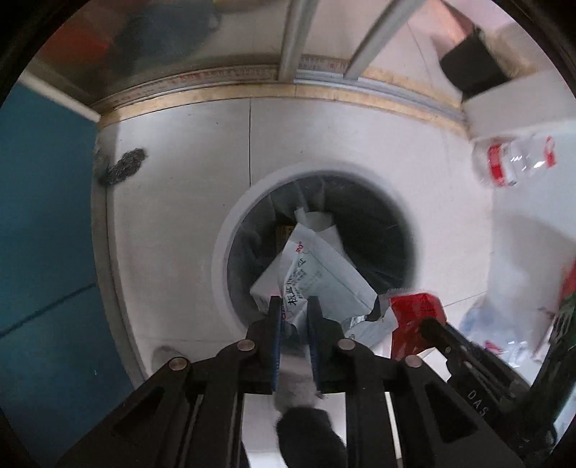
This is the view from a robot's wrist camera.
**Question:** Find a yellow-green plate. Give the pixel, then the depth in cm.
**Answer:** I can't find the yellow-green plate in this picture.

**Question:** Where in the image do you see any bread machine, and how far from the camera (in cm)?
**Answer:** This photo doesn't show any bread machine.

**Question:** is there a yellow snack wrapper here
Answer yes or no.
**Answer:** No.

**Question:** what is distance of the point at <121, 285> to the camera
**Answer:** Roughly 48.8 cm.

